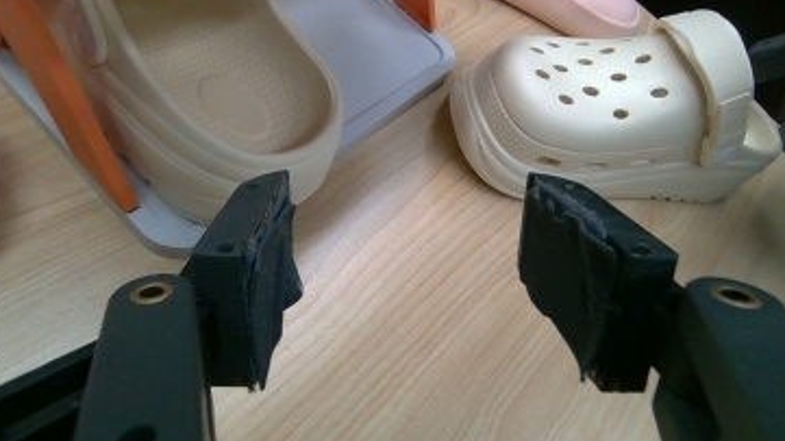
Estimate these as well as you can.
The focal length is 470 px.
Where along the depth axis is the cream perforated foam clog at 627,116, counting from the camera?
A. 26.5 centimetres
B. 43.4 centimetres
A
I'm about to grab the cream perforated foam clog at 627,116. How wide is it?
A. 6.3 centimetres
B. 10.6 centimetres
B
Actual length of the cream perforated foam clog at 627,116, please.
A. 15.8 centimetres
B. 22.6 centimetres
A
